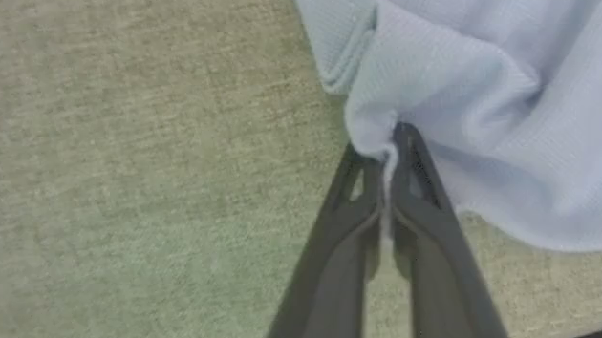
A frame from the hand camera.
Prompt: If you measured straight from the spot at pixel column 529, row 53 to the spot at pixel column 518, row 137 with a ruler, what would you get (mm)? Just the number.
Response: 20

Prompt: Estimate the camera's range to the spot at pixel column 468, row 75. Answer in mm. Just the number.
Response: 92

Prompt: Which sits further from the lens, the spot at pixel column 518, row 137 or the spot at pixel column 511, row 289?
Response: spot at pixel column 511, row 289

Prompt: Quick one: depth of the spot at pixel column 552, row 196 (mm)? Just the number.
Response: 104

